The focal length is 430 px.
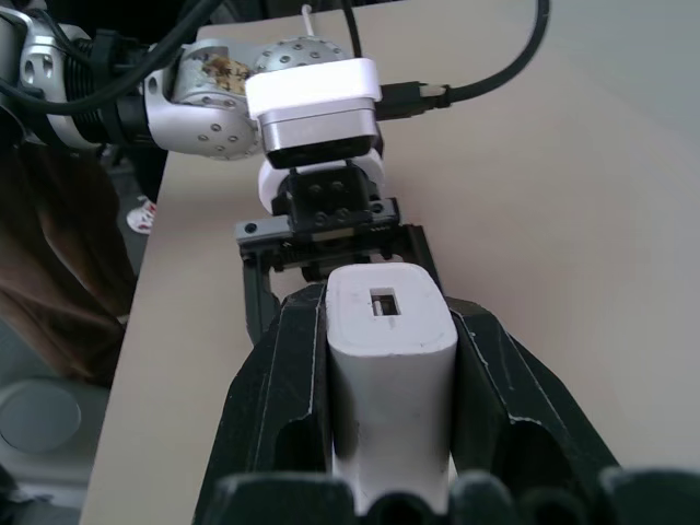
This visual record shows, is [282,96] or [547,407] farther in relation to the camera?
[282,96]

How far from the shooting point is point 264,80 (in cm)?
15.2

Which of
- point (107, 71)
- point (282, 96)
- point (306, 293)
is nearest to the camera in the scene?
point (306, 293)

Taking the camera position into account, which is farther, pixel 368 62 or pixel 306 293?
pixel 368 62

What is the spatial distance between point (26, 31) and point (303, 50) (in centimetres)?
14.9

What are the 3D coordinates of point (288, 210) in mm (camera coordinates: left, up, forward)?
(27, 24, 207)

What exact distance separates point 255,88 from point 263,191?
0.080m

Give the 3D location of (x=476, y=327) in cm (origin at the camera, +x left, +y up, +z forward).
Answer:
(-2.3, -1.1, 7.4)

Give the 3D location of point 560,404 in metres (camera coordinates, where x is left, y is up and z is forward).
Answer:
(-0.031, -0.020, 0.061)

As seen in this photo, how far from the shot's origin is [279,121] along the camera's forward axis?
155mm

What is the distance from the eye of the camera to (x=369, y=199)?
21.2 cm

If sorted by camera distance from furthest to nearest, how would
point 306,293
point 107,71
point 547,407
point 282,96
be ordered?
point 107,71, point 282,96, point 306,293, point 547,407

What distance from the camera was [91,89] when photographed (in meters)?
0.230

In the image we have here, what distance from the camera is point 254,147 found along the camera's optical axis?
267 mm

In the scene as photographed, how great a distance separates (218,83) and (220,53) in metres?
0.020

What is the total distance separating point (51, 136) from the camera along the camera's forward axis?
0.823ft

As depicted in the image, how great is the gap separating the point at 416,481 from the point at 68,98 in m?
0.257

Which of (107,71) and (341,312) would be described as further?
(107,71)

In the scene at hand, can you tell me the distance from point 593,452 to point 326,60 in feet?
0.702

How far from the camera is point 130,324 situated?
0.243 metres

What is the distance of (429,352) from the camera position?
2.66 inches

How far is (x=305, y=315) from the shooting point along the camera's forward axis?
7.6 cm

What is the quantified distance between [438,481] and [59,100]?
258 mm
